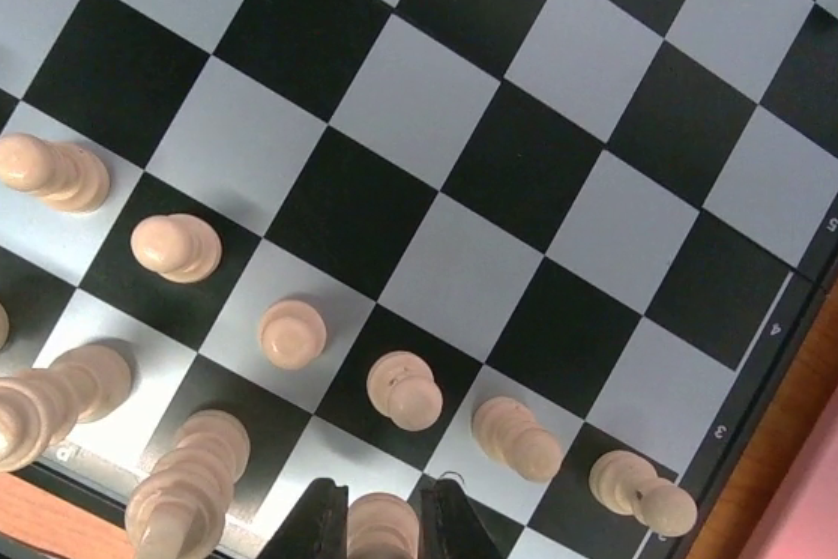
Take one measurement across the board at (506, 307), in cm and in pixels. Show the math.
Physical size ~ 20.8 cm
Edges: (6, 307), (816, 307)
Apparent size = 816 - 6 = 810 px
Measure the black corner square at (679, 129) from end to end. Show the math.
Physical size ~ 3.2 cm
Edges: (652, 178), (711, 73)
Apparent size = sqrt((711 - 652)**2 + (178 - 73)**2) = 120 px
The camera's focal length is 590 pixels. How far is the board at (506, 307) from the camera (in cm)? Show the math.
Distance = focal length * physical size / apparent size = 590 * 20.8 / 810 = 15.2 cm
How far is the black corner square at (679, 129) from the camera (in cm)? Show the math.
Distance = focal length * physical size / apparent size = 590 * 3.2 / 120 = 15.7 cm
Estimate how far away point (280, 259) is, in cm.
14.2
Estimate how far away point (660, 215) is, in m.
0.153
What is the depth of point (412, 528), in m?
0.107
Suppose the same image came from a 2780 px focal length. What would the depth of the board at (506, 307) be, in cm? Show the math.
Distance = focal length * physical size / apparent size = 2780 * 20.8 / 810 = 71.4 cm
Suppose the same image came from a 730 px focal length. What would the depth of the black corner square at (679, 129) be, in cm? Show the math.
Distance = focal length * physical size / apparent size = 730 * 3.2 / 120 = 19.5 cm
